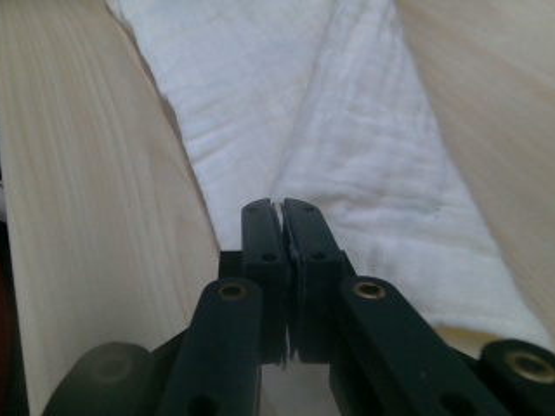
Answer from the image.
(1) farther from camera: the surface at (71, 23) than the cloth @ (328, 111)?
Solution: Yes
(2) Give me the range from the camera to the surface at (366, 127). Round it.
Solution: Around 14 centimeters
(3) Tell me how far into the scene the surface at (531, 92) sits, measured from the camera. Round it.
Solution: Around 16 centimeters
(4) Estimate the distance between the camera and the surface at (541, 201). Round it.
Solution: Around 14 centimeters
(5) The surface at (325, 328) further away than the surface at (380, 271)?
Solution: No
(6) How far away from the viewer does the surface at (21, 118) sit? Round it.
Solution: Around 19 centimeters
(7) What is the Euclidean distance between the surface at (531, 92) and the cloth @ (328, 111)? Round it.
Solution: Around 8 centimeters
